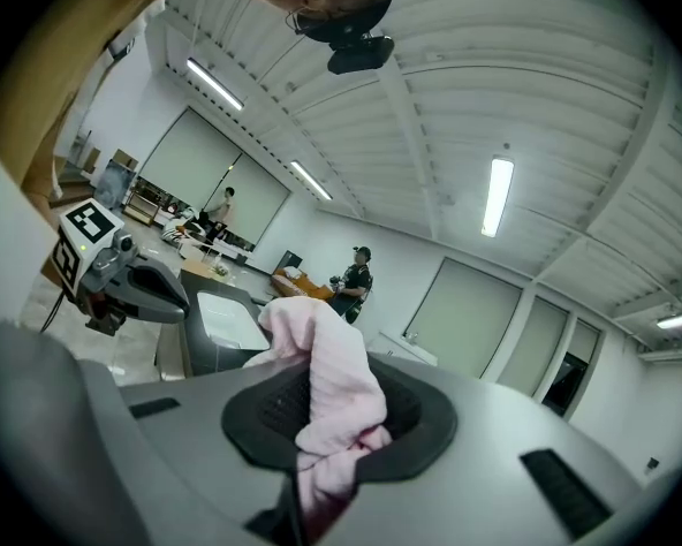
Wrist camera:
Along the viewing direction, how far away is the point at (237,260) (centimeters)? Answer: About 457.6cm from the camera.
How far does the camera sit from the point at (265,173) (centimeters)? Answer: I'd estimate 413.2cm.
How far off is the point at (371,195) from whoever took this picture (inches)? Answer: Maybe 129.4in.
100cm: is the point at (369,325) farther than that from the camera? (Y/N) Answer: Y.
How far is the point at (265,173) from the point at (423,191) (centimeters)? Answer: Close to 410.9cm.
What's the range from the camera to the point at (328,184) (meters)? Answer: That's 3.789m.
